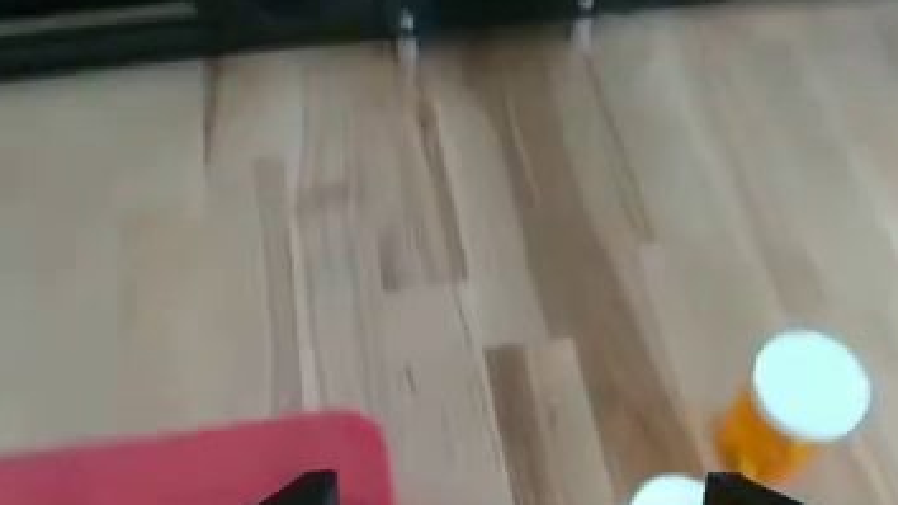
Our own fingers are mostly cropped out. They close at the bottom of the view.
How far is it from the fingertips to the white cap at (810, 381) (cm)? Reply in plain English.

The distance separating the white cap at (810, 381) from the fingertips is 24.6 cm.

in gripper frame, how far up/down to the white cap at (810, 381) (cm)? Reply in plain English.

The TCP, moving up or down in gripper coordinates to center on the white cap at (810, 381), needs to go 6.4 cm down.

